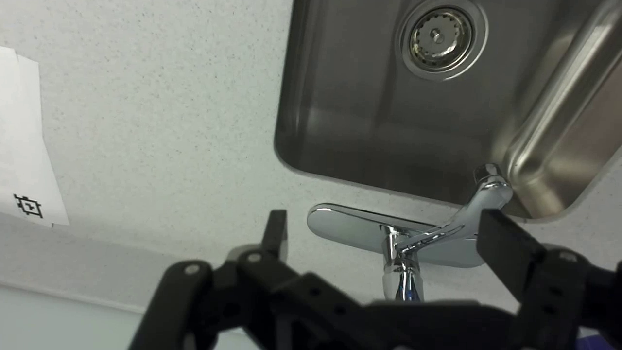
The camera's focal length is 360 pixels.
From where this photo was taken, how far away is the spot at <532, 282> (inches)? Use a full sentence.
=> The camera is separated from the spot at <532, 282> by 3.7in.
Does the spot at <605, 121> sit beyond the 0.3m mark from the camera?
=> yes
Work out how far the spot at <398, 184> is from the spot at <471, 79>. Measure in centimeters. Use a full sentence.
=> The straight-line distance between the spot at <398, 184> and the spot at <471, 79> is 18.6cm.
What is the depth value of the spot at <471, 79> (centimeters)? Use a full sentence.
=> From where the picture was taken, the spot at <471, 79> is about 52.0cm away.
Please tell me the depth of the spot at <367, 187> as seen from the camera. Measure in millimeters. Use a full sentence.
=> From the viewpoint of this photo, the spot at <367, 187> is 462mm away.
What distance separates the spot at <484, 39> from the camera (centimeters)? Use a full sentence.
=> The z-distance from the camera to the spot at <484, 39> is 48.8cm.
